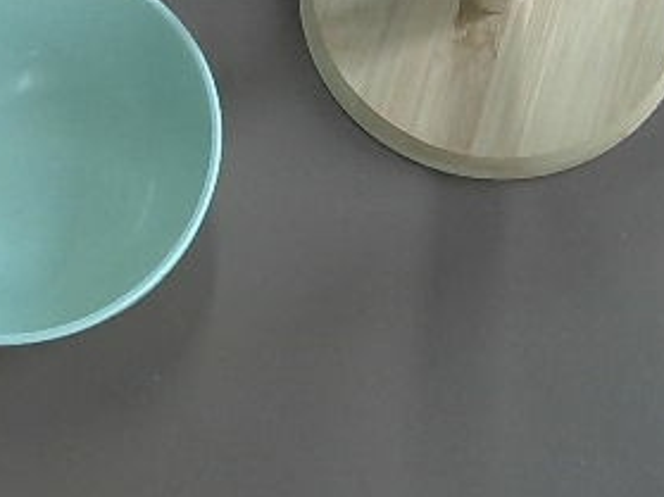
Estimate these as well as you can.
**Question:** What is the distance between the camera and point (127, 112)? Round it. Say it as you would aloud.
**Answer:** forty centimetres

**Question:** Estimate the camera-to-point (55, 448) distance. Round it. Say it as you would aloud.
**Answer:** thirty-nine centimetres

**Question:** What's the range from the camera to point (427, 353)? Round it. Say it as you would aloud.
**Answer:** forty centimetres

